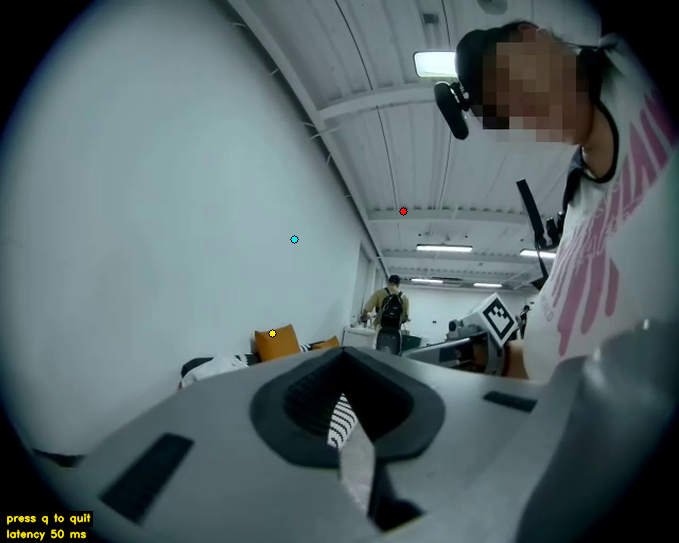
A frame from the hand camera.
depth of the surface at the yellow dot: 0.98 m.
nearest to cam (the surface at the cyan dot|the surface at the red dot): The surface at the cyan dot.
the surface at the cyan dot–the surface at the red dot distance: 1.99 m.
